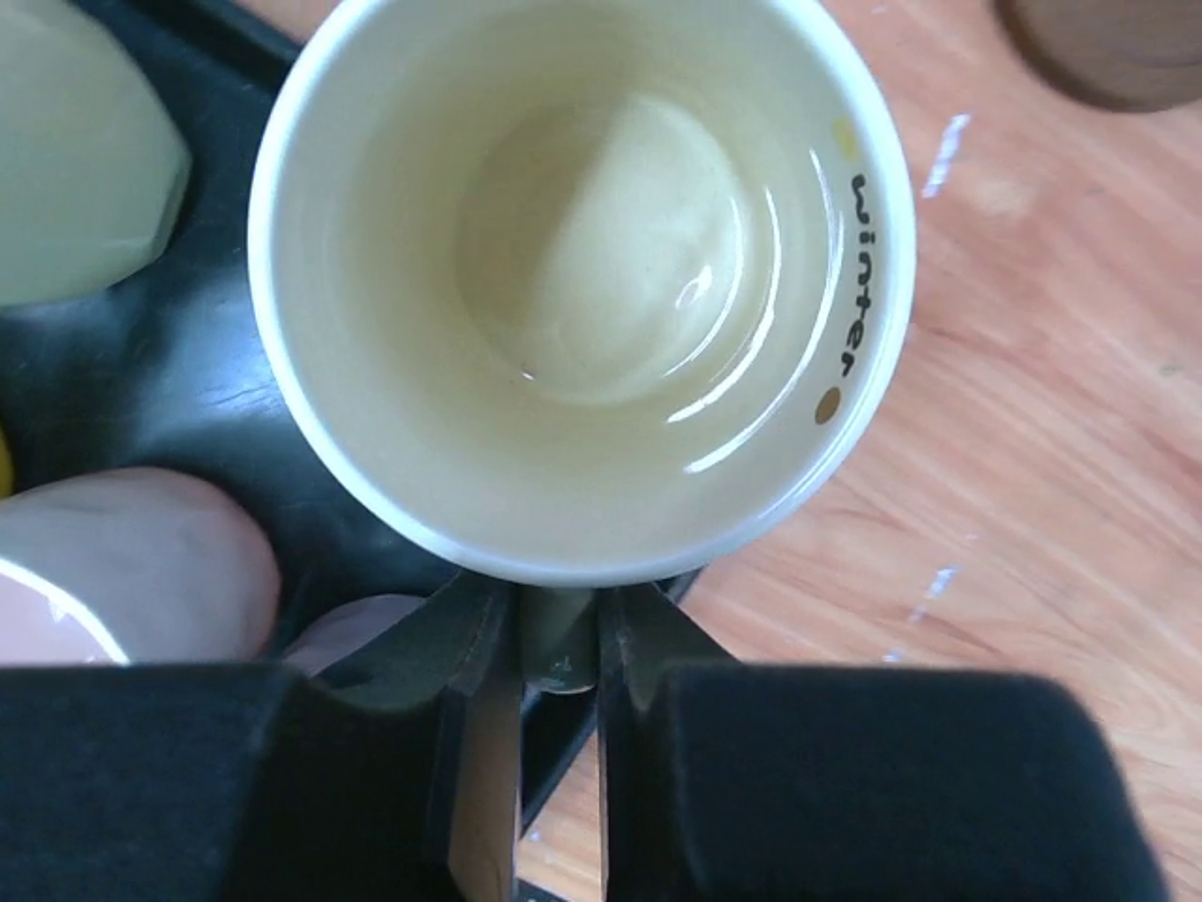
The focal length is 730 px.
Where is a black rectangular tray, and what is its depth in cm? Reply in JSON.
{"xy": [147, 371], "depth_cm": 23.0}
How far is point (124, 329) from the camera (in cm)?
22.7
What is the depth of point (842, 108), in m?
0.083
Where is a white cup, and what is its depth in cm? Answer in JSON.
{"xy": [583, 252], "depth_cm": 14.3}
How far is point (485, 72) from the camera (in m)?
0.108
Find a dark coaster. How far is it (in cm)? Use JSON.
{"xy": [1120, 55], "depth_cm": 21.3}
